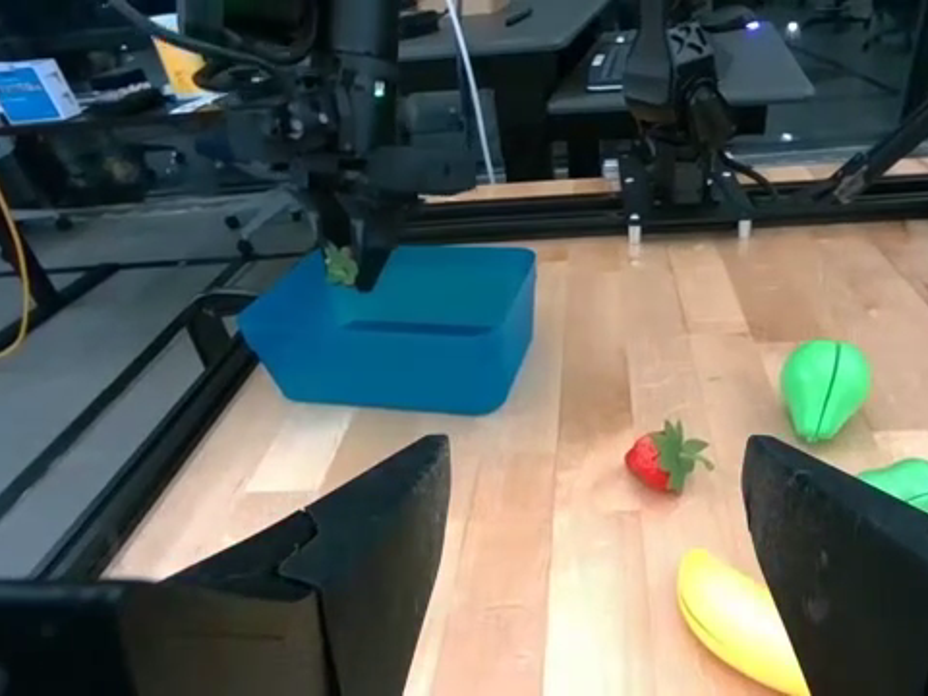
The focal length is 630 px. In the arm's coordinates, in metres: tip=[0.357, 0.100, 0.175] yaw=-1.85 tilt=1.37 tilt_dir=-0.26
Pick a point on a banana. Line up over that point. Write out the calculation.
Banana: pixel (727, 609)
Spot straight below the gripper: below the picture
Offset right in the picture ≈ 0.051 m
Offset up in the picture ≈ 0.081 m
Picture right, in the arm's axes = (cos(yaw), sin(yaw)) = (cos(-1.85), sin(-1.85)) = (-0.276, -0.961)
Picture up, in the arm's axes = (-sin(yaw), cos(yaw)) = (0.961, -0.276)
Move = offset right × picture right + offset up × picture up = 0.051 × (-0.276, -0.961) + 0.081 × (0.961, -0.276) = (0.064, -0.071) m
Target = tip + move = (0.357, 0.100) + (0.064, -0.071) = (0.421, 0.029) m
Distance to move = √(0.064² + (-0.071)²) = 0.096 m
Lined up before the move (within 0.02 m)? 0.096 ≥ 0.02, so no
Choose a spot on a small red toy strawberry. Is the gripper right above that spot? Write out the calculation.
Small red toy strawberry: pixel (664, 455)
Spot straight below the gripper: below the picture
Offset right in the picture ≈ 0.038 m
Offset up in the picture ≈ 0.174 m
Picture right, in the arm's axes = (cos(yaw), sin(yaw)) = (cos(-1.85), sin(-1.85)) = (-0.276, -0.961)
Picture up, in the arm's axes = (-sin(yaw), cos(yaw)) = (0.961, -0.276)
Move = offset right × picture right + offset up × picture up = 0.038 × (-0.276, -0.961) + 0.174 × (0.961, -0.276) = (0.157, -0.085) m
Target = tip + move = (0.357, 0.100) + (0.157, -0.085) = (0.514, 0.015) m
Distance to move = √(0.157² + (-0.085)²) = 0.179 m
Lined up (within 0.02 m)? 0.179 ≥ 0.02, so no
